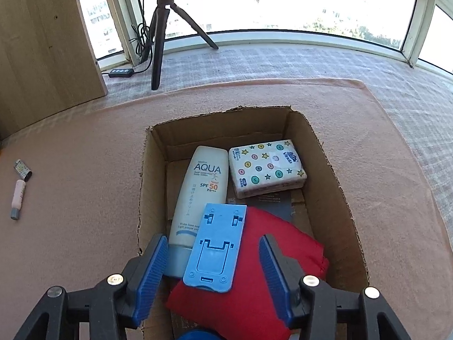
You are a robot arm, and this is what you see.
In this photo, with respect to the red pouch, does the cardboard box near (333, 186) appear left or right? Right.
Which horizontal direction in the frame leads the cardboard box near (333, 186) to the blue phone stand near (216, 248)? Left.
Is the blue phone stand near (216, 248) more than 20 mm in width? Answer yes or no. Yes.
